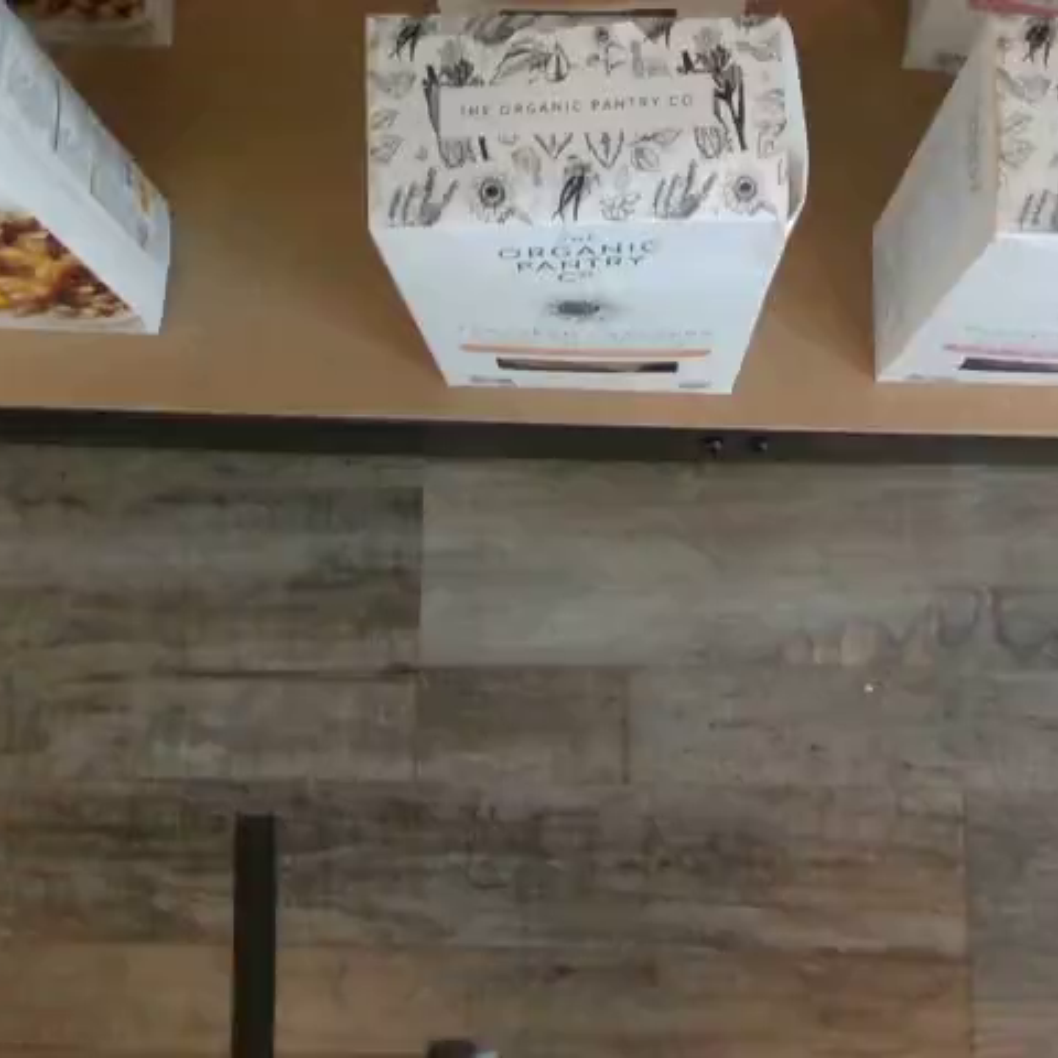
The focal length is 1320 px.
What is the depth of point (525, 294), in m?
0.427
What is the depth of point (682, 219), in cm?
37.6
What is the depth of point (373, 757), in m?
0.607
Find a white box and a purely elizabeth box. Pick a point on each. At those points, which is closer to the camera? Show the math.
White box: pixel (587, 181), depth: about 37.4 cm
Purely elizabeth box: pixel (7, 214), depth: about 43.4 cm
Comparison: 37.4 < 43.4
Answer: white box
